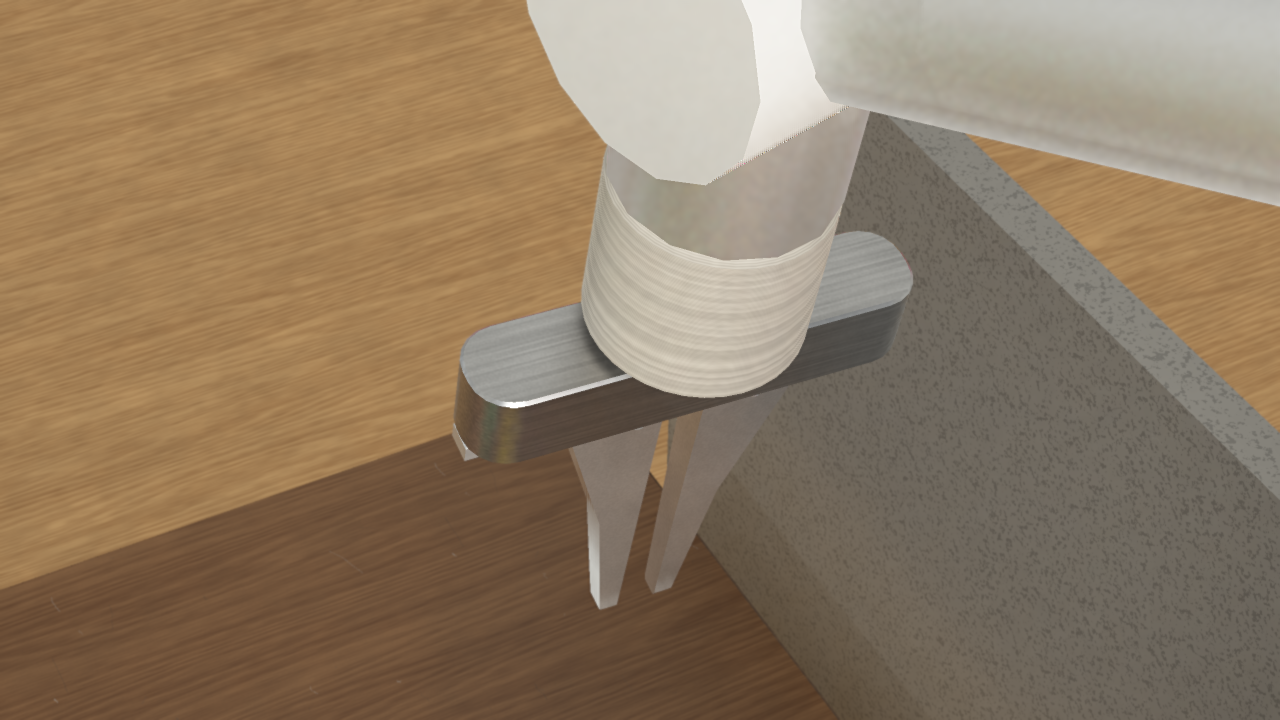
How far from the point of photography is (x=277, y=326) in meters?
2.540

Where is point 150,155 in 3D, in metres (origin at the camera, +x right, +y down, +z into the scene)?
(-0.542, -0.226, 2.752)

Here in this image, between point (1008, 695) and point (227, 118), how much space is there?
1953mm

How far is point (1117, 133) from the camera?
447 millimetres

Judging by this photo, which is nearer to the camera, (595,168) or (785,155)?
(785,155)

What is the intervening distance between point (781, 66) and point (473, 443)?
0.553 feet

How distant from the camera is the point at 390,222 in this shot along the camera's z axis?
8.760 feet

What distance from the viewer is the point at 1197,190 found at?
2.736 meters

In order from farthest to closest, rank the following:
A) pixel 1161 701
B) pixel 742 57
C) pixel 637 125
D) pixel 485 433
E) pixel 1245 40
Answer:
pixel 1161 701, pixel 485 433, pixel 637 125, pixel 742 57, pixel 1245 40

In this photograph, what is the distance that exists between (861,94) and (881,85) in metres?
0.011

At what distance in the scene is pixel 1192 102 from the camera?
427mm

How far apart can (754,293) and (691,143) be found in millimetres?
73

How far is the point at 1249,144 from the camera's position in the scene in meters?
0.424

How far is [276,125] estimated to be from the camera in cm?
279.7

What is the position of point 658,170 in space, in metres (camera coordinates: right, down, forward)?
(0.004, -0.041, 0.535)

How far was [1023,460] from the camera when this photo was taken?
92.7 centimetres

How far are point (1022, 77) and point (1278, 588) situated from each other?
0.394m

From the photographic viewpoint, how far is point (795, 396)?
1.090m

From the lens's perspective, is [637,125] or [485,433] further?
[485,433]

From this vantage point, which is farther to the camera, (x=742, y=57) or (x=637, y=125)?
(x=637, y=125)

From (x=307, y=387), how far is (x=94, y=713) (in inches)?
57.64

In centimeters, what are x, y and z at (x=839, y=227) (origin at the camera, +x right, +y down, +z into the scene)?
(8.0, -5.3, 100.2)

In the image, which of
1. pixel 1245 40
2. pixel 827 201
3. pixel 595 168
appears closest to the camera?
pixel 1245 40
